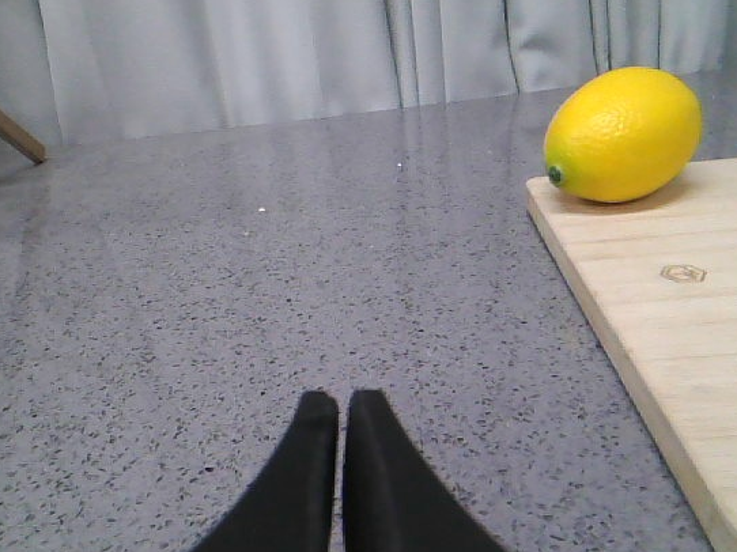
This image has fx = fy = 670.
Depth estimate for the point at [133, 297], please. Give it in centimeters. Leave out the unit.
37.0

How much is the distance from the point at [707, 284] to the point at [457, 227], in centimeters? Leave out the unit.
15.6

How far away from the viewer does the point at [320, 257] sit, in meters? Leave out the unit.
0.391

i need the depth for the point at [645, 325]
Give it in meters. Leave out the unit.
0.257

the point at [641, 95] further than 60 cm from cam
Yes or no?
no

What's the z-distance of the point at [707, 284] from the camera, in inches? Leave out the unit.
10.9

